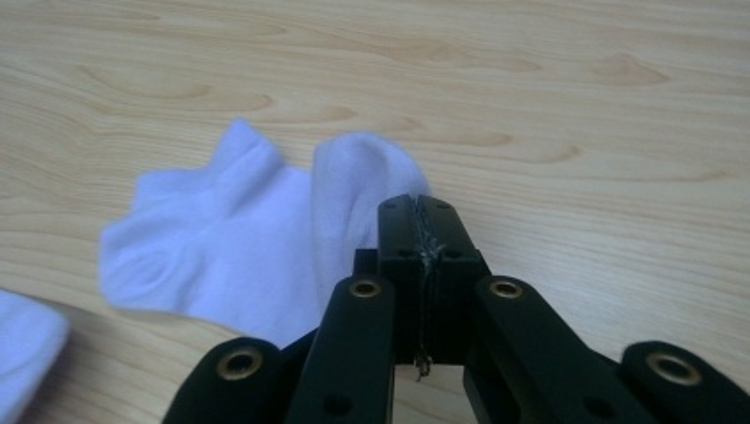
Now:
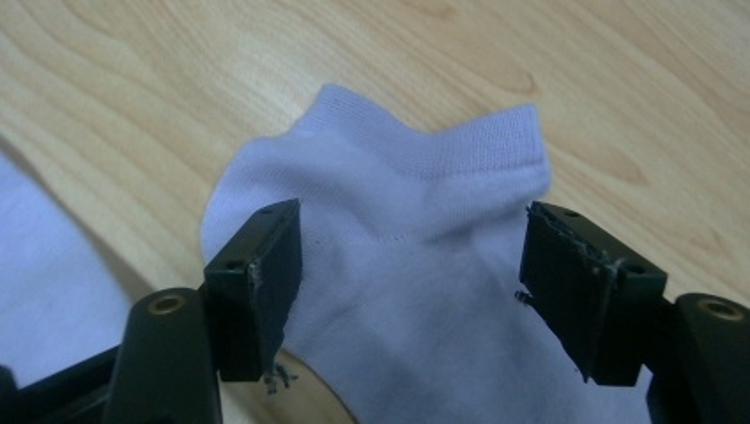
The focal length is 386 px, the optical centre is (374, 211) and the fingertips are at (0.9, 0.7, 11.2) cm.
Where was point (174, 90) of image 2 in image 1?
[57, 206]
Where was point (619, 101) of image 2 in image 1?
[326, 80]
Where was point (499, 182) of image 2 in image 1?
[244, 163]
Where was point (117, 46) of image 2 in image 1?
[17, 200]
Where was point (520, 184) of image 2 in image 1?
[257, 157]
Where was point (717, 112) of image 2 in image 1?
[391, 56]
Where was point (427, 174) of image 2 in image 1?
[209, 184]
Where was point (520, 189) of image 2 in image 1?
[259, 159]
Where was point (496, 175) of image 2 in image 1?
[239, 161]
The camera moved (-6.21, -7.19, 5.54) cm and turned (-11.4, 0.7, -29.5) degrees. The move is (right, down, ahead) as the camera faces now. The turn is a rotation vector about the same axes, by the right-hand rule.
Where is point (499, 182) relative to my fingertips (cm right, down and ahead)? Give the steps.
Same point in image 1: (244, 163)
Lens distortion: small
With the camera's turn undone = (244, 163) rotated by (11.4, -0.7, 29.5) degrees = (294, 21)
Shift in x = 294 - 499 = -205 px
Pixels from centre = 294 - 374 = -80 px
Depth = (focal length × move right - pixels from centre × move ahead) / shift = (386 × (-6.21) - (-80) × 5.54) / (-205) = (-2397.06 - (-443.2)) / (-205) = -1953.86 / (-205) = 9.5 cm
Right of the camera = (x - centre x) × depth / focal length = (499 - 374) × 9.5 / 386 = 3.1 cm
Down from the camera = (y - centre y) × depth / focal length = (182 - 211) × 9.5 / 386 = -0.7 cm
From the fingertips = (right, down, depth) - fingertips = (3.1, -0.7, 9.5) - (0.9, 0.7, 11.2) = (2.2, -1.4, -1.7) cm
Between the fingers? no
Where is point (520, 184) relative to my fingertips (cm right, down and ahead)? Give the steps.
Same point in image 1: (257, 157)
Lens distortion: small
With the camera's turn undone = (257, 157) rotated by (11.4, -0.7, 29.5) degrees = (309, 22)
Shift in x = 309 - 520 = -211 px
Pixels from centre = 309 - 374 = -65 px
Depth = (focal length × move right - pixels from centre × move ahead) / shift = (386 × (-6.21) - (-65) × 5.54) / (-211) = (-2397.06 - (-360.1)) / (-211) = -2036.96 / (-211) = 9.7 cm
Right of the camera = (x - centre x) × depth / focal length = (520 - 374) × 9.7 / 386 = 3.7 cm
Down from the camera = (y - centre y) × depth / focal length = (184 - 211) × 9.7 / 386 = -0.7 cm
From the fingertips = (right, down, depth) - fingertips = (3.7, -0.7, 9.7) - (0.9, 0.7, 11.2) = (2.8, -1.4, -1.5) cm
Between the fingers? maybe
